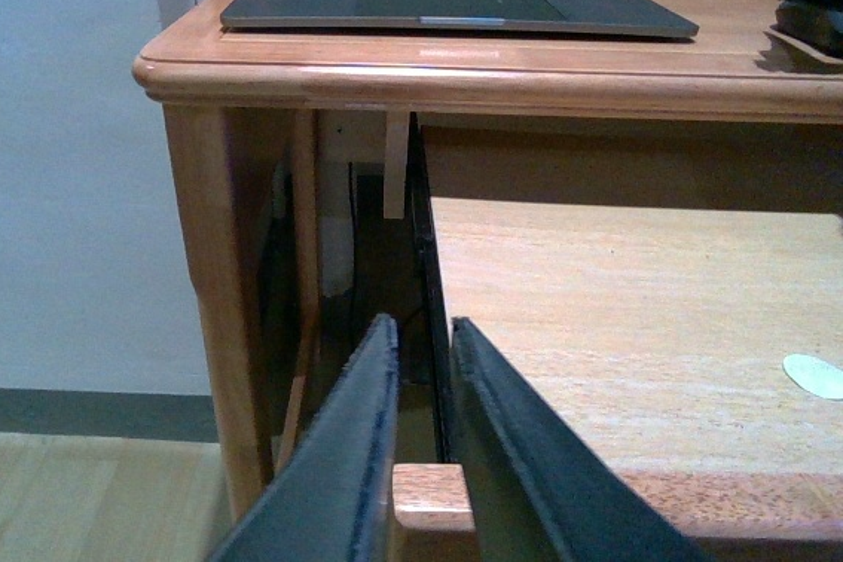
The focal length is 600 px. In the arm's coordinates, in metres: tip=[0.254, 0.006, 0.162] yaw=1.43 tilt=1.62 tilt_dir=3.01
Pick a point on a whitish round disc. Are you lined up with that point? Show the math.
Whitish round disc: at (814, 375)
Spot straight below the gripper: below the picture
Error right in the picture ≈ 0.178 m
Error up in the picture ≈ 0.105 m
Picture right, in the arm's axes = (cos(yaw), sin(yaw)) = (cos(1.43), sin(1.43)) = (0.140, 0.990)
Picture up, in the arm's axes = (-sin(yaw), cos(yaw)) = (-0.990, 0.140)
Move = error right * picture right + error up * picture up = 0.178 * (0.140, 0.990) + 0.105 * (-0.990, 0.140) = (-0.079, 0.191) m
Target = tip + move = (0.254, 0.006) + (-0.079, 0.191) = (0.175, 0.197) m
Length of the move = sqrt((-0.079)^2 + 0.191^2) = 0.207 m
Lined up (within 0.02 m)? 0.207 >= 0.02, so no
